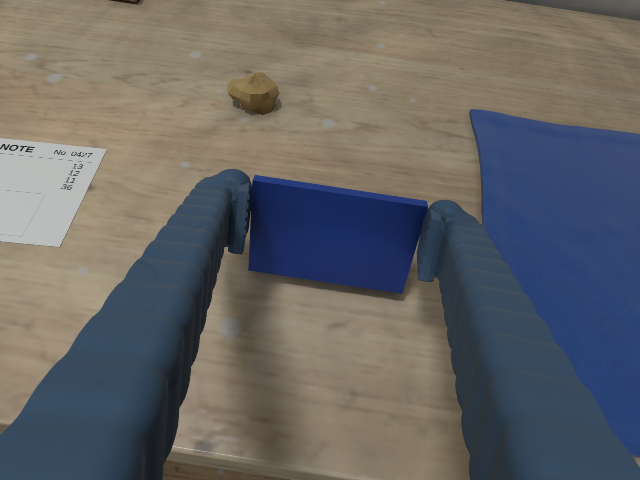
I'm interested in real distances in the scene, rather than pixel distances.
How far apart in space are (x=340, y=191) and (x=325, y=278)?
69 millimetres

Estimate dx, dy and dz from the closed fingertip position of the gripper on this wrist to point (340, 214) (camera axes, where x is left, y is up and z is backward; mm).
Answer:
(-3, 5, 2)

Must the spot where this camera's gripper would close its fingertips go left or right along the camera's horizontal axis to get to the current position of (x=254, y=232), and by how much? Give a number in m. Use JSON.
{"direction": "left", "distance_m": 0.054}

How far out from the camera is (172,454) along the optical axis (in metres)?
0.276

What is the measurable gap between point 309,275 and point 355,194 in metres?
0.071

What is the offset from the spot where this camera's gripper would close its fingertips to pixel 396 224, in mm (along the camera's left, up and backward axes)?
(-39, -1, 1)

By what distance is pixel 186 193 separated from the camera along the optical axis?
0.387 metres

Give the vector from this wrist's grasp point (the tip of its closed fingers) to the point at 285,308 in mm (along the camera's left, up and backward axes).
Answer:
(34, -59, -28)

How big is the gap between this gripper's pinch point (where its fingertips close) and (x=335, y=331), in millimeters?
77

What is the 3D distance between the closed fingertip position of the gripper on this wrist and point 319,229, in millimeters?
13

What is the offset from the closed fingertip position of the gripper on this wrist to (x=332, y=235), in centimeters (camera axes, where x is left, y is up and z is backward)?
(0.2, -0.8, -0.8)

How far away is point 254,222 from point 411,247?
0.104m

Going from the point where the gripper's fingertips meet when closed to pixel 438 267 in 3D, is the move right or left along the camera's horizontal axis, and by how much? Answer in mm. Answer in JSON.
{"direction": "right", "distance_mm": 57}

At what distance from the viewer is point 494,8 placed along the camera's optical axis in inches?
24.60

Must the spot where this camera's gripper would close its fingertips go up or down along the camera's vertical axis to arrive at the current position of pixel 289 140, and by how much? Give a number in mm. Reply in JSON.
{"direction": "up", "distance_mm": 81}

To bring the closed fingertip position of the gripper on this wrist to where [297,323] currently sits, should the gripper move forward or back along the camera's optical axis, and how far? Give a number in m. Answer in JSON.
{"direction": "forward", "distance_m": 0.022}

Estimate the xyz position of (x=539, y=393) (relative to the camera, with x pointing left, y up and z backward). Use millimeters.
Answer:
(-48, -34, -104)

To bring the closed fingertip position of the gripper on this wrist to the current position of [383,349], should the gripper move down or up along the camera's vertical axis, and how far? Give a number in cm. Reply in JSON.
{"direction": "down", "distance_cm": 8.5}

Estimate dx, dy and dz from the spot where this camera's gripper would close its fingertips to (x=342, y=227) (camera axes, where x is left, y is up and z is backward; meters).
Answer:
(-0.005, -0.003, -0.004)

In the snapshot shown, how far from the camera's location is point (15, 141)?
1.325 ft
